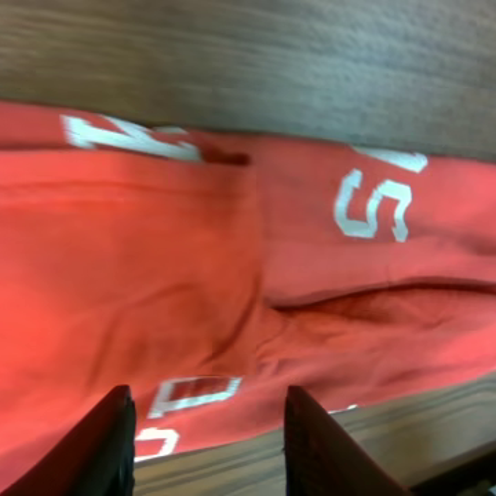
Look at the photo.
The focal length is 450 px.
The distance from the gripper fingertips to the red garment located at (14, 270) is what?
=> 8.6 centimeters.
